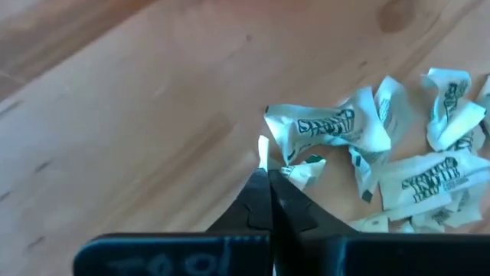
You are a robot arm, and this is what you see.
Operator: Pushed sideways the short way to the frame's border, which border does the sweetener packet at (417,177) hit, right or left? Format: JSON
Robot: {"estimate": "right"}
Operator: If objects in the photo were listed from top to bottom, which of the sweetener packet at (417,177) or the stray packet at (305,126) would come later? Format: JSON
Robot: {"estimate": "the sweetener packet"}
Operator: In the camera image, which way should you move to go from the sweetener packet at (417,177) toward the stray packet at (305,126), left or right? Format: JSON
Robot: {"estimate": "left"}
